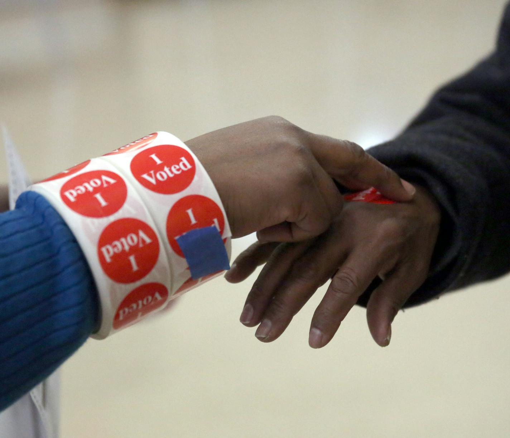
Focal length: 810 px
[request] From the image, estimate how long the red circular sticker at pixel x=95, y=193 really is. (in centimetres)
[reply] 3.9 centimetres
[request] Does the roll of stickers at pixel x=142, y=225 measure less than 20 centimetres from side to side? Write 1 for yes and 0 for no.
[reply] 1
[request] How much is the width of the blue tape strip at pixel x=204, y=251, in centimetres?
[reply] 2.4 centimetres
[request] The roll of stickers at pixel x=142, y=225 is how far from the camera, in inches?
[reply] 18.5 inches
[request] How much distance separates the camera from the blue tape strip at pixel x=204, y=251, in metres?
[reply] 0.486 metres
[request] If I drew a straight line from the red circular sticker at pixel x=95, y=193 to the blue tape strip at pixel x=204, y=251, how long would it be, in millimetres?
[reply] 73 millimetres
